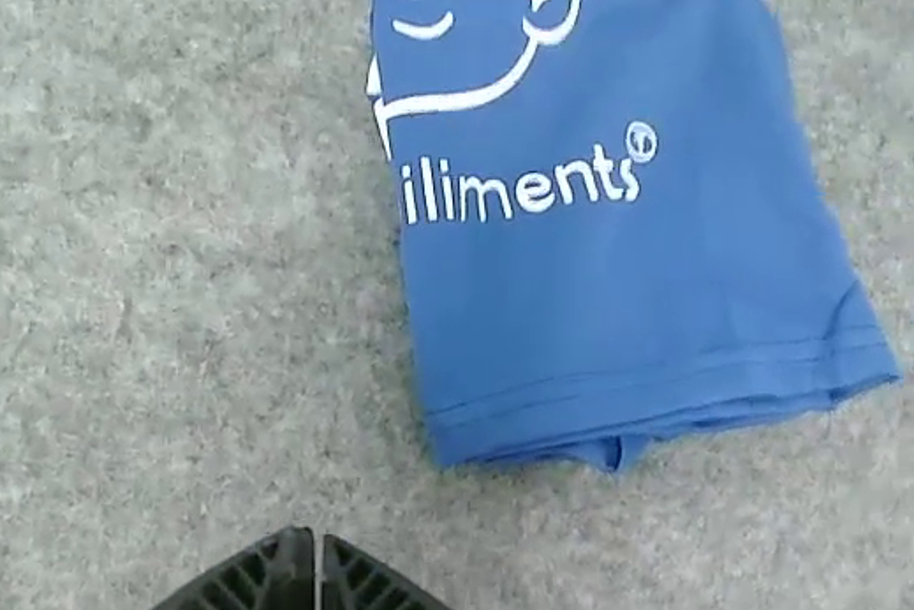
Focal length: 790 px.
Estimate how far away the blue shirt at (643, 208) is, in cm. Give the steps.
Actual size: about 14.1 cm
Endpoints: (400, 250), (814, 180)
Size in pixels = sqrt((814 - 400)^2 + (250 - 180)^2) = 420 px
Depth = focal length * actual size / size in pixels = 790 * 14.1 / 420 = 26.5 cm
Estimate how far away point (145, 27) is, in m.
0.276
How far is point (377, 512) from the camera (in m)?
0.252
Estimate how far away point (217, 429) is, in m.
0.250
